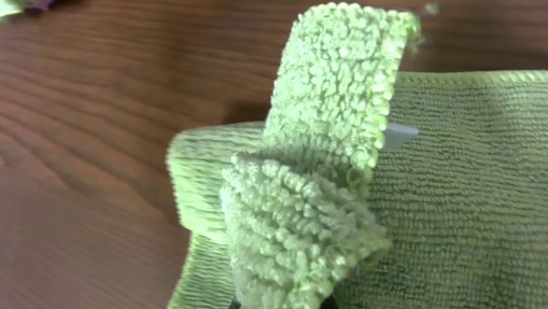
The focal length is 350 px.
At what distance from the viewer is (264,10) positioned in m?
0.18

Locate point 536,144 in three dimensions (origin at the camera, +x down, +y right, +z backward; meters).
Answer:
(-0.003, 0.087, -0.113)

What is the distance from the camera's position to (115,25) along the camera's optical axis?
233mm

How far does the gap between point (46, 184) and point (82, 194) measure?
37 mm

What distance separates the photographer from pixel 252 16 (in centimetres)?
18.8

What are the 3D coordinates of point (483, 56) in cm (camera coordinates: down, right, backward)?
(-3.9, 8.4, -13.8)

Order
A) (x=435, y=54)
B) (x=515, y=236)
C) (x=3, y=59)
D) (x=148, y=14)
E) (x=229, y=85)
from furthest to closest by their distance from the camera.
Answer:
1. (x=3, y=59)
2. (x=148, y=14)
3. (x=229, y=85)
4. (x=435, y=54)
5. (x=515, y=236)

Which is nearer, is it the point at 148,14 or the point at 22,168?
the point at 148,14

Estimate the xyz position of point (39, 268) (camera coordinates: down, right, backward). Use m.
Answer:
(0.074, -0.152, -0.227)

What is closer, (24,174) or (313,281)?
(313,281)

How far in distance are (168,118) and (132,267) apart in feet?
0.28

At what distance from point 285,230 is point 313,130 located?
26 mm

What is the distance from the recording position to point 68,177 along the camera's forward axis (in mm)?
228

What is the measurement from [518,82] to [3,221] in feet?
1.04

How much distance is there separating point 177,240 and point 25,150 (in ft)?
0.50

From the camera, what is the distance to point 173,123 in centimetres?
19.9

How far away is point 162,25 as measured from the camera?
21.5cm

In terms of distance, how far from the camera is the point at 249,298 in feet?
0.23

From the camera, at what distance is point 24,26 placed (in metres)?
0.28

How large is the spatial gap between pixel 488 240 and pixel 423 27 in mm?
92

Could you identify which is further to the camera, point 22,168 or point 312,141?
point 22,168

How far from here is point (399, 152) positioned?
12.0cm

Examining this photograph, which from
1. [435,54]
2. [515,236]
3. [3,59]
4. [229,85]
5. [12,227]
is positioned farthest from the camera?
[3,59]
